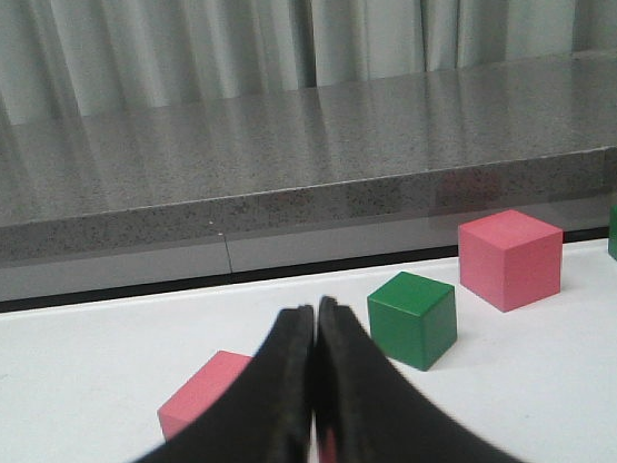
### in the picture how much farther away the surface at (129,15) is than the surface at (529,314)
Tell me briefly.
Roughly 24.3 inches.

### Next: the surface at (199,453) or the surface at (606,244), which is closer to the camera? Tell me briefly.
The surface at (199,453) is the nearer one.

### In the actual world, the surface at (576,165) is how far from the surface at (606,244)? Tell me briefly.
Close to 3.5 inches.

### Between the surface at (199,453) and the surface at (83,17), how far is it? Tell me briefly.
roughly 47.0 inches

